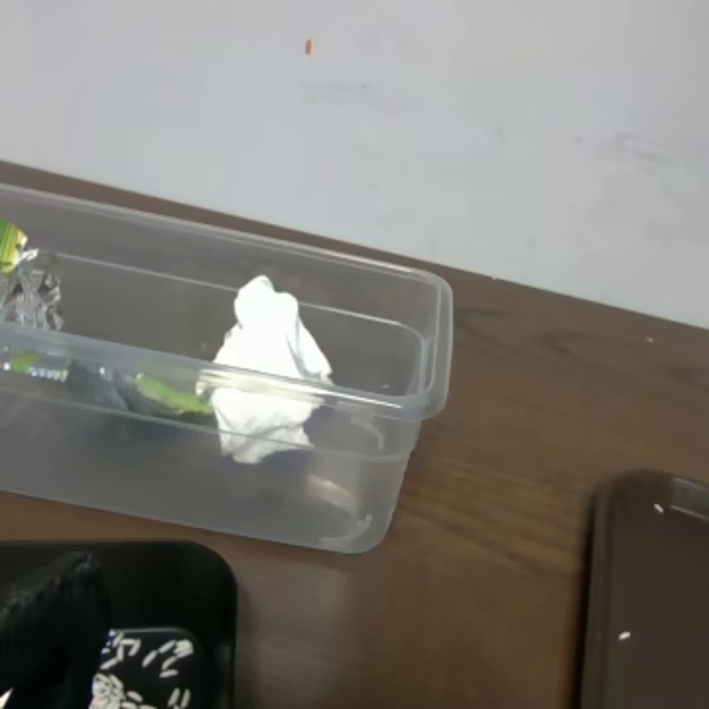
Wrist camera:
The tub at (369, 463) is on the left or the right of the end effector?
left
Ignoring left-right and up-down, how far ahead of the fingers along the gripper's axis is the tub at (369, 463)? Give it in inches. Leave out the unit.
5.9
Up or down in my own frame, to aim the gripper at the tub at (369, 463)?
down
